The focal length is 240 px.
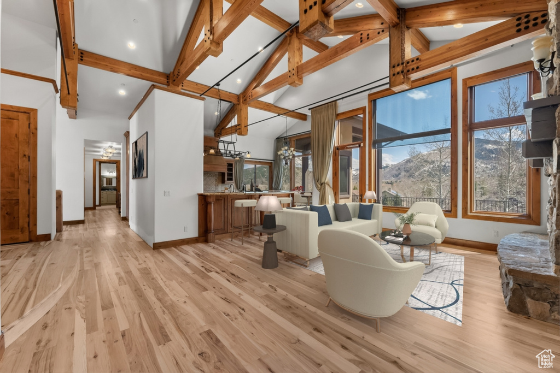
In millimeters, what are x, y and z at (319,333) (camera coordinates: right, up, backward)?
(336, -1268, -2020)

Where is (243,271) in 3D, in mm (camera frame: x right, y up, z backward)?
(-546, -1253, -3477)

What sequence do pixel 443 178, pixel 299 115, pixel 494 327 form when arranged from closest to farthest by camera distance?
pixel 494 327 → pixel 443 178 → pixel 299 115

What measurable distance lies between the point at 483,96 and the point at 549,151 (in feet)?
9.85

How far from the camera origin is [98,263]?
3.79 meters

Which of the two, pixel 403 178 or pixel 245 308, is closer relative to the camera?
pixel 245 308

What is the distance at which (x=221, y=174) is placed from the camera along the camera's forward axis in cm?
1011

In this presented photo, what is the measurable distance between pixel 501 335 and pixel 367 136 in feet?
17.9

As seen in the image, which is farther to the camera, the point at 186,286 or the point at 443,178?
the point at 443,178

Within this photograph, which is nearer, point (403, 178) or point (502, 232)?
point (502, 232)

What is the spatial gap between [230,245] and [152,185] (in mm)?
2043

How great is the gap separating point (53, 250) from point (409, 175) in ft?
26.0

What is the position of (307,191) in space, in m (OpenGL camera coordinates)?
(1.17, -0.21, -10.17)

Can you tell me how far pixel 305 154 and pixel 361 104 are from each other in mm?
3454

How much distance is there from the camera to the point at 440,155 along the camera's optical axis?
217 inches

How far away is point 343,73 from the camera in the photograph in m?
6.85

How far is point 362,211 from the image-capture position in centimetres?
540

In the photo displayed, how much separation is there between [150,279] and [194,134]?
3.23m

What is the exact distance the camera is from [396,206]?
625 cm

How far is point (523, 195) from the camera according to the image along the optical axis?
4.47 meters

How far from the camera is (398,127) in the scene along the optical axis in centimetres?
621

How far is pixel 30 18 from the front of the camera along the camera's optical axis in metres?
4.62

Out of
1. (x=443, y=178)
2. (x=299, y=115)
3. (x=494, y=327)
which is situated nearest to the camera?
(x=494, y=327)
